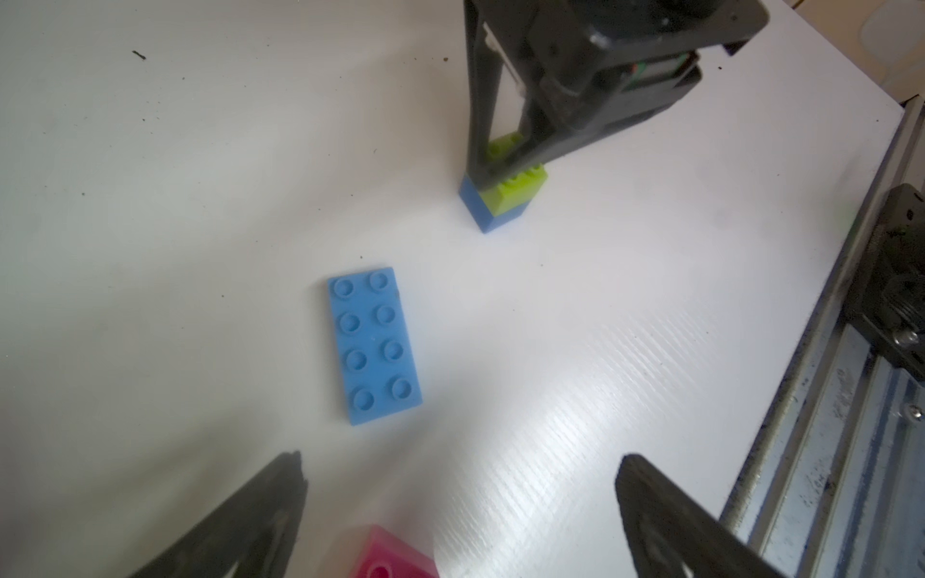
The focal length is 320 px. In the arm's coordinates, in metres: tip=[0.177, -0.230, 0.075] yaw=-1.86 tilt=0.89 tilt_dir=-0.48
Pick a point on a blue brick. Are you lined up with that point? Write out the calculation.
Blue brick: pixel (491, 221)
Going straight down, the gripper lands at: (429, 455)
Offset right in the picture ≈ 0.030 m
Offset up in the picture ≈ 0.116 m
Picture right, in the arm's axes = (cos(yaw), sin(yaw)) = (cos(-1.86), sin(-1.86)) = (-0.285, -0.958)
Picture up, in the arm's axes = (-sin(yaw), cos(yaw)) = (0.958, -0.285)
Move = offset right · picture right + offset up · picture up = 0.030 · (-0.285, -0.958) + 0.116 · (0.958, -0.285) = (0.103, -0.062) m
Goal = tip + move = (0.177, -0.230) + (0.103, -0.062) = (0.280, -0.292) m
Distance to move = √(0.103² + (-0.062)²) = 0.120 m
Lined up (within 0.02 m)? 0.120 ≥ 0.02, so no
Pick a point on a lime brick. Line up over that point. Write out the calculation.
Lime brick: pixel (513, 196)
Going straight down, the gripper lands at: (429, 455)
Offset right in the picture ≈ 0.038 m
Offset up in the picture ≈ 0.123 m
Picture right, in the arm's axes = (cos(yaw), sin(yaw)) = (cos(-1.86), sin(-1.86)) = (-0.285, -0.958)
Picture up, in the arm's axes = (-sin(yaw), cos(yaw)) = (0.958, -0.285)
Move = offset right · picture right + offset up · picture up = 0.038 · (-0.285, -0.958) + 0.123 · (0.958, -0.285) = (0.107, -0.071) m
Goal = tip + move = (0.177, -0.230) + (0.107, -0.071) = (0.284, -0.301) m
Distance to move = √(0.107² + (-0.071)²) = 0.128 m
Lined up to begin with (within 0.02 m)? 0.128 ≥ 0.02, so no
